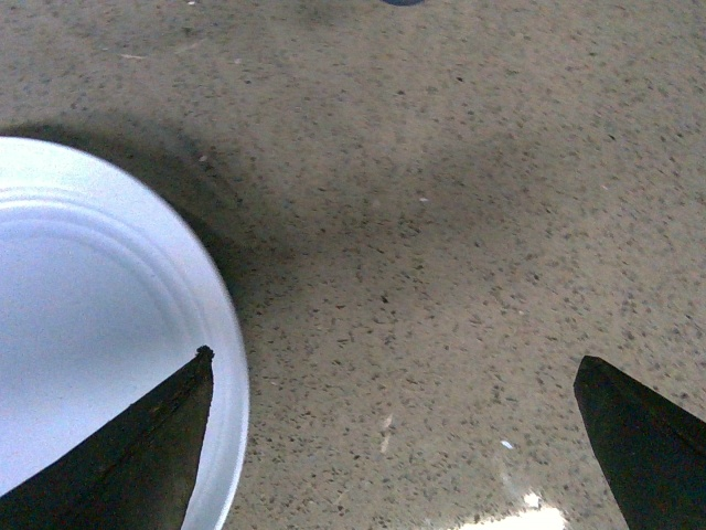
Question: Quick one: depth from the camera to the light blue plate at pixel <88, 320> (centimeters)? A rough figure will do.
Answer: ~20 cm.

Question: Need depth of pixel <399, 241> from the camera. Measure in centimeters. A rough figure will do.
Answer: ~22 cm.

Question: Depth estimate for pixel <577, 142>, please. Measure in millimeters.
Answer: ~222 mm.

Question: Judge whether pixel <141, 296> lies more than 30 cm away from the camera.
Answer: No.

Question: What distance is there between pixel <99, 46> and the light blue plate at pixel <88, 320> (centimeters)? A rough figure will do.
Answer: ~14 cm.

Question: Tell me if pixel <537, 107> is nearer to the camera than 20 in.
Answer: Yes.

